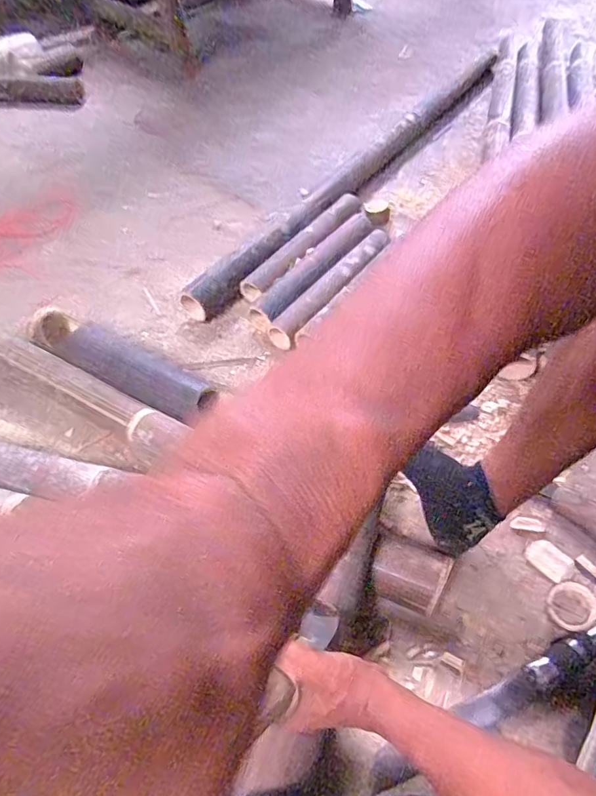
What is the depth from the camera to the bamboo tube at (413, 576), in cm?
65.2
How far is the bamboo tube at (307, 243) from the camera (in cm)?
105.5
